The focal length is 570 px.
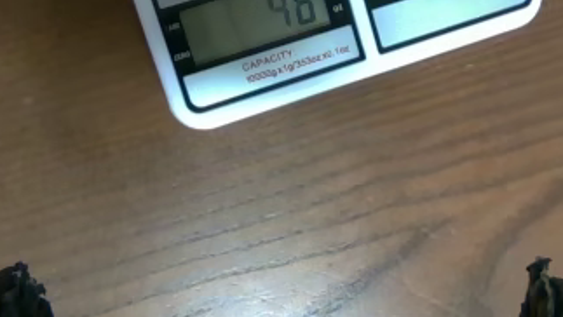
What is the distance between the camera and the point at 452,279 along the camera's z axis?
234 millimetres

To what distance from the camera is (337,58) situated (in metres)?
0.21

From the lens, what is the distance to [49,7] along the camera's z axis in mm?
203

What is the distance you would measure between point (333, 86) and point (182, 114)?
0.06 meters

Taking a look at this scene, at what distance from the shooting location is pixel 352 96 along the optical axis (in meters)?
0.22

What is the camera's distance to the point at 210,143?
216 millimetres

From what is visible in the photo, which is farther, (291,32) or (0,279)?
(291,32)

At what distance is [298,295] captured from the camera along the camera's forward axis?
0.737 feet

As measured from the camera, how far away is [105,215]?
0.693 ft

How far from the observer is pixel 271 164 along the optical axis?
0.22m

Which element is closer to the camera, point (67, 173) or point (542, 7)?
point (67, 173)

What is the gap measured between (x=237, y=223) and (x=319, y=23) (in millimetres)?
81

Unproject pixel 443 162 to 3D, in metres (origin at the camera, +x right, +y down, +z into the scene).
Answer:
(0.066, 0.001, 0.231)

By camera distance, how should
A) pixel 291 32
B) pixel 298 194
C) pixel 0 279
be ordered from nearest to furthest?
pixel 0 279, pixel 291 32, pixel 298 194

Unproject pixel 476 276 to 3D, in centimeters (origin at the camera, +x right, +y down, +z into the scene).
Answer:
(8.0, 4.8, 23.6)

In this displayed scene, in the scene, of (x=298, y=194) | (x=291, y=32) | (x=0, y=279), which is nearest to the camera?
(x=0, y=279)

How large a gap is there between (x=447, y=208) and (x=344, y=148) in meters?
0.05

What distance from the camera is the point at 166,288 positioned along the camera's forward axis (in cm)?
21.6

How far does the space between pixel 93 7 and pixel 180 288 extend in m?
0.11

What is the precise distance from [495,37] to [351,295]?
121mm

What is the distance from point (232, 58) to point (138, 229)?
0.07 meters

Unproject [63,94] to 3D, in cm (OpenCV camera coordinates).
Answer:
(-8.0, -2.3, 20.6)
